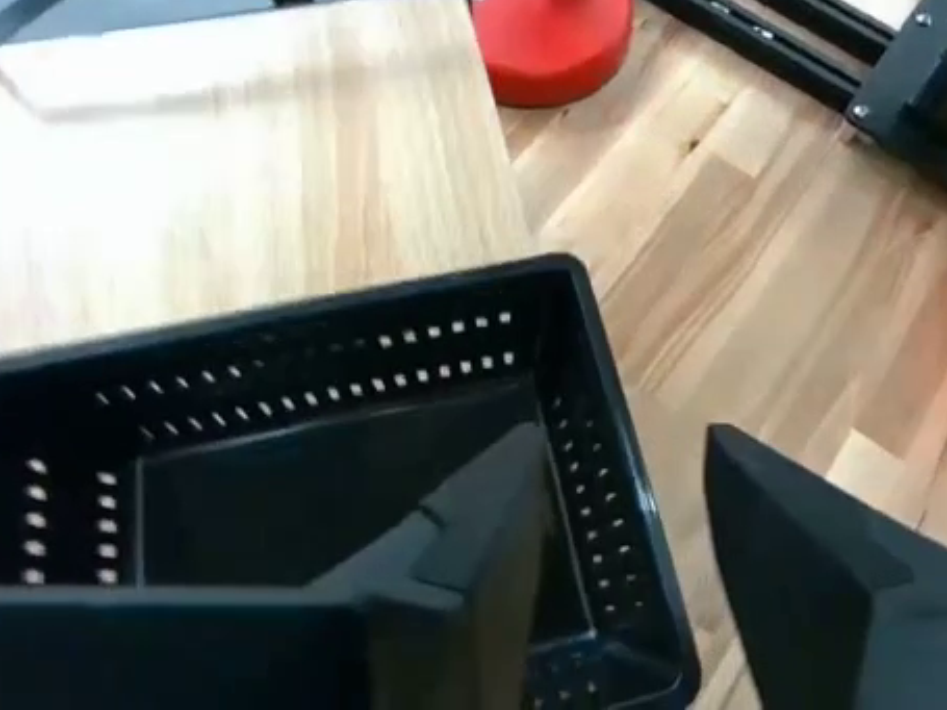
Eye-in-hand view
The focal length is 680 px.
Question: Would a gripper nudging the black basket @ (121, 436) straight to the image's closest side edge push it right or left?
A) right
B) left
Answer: B)

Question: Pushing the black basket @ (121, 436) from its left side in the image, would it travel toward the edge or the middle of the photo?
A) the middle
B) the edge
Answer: A)

